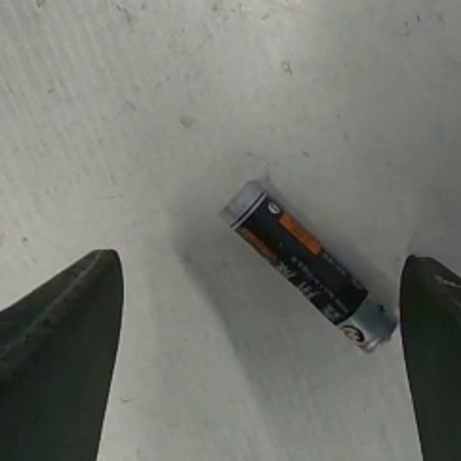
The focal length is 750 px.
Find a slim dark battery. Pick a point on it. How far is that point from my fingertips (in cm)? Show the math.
Where the fingertips would meet: at (257, 275), depth ≈ 14.9 cm
Slim dark battery: at (252, 212), depth ≈ 15.2 cm
Ahead = object depth − fingertip depth = 15.2 − 14.9 = 0.3 cm
Right of the fingertips ≈ -0.1 cm
Down from the fingertips ≈ -1.2 cm
Total distance = √(ahead² + right² + down²) = √(0.3² + (-0.1)² + (-1.2)²) = 1.2 cm
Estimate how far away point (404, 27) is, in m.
0.135
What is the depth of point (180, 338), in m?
0.177
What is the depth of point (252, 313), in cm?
16.8
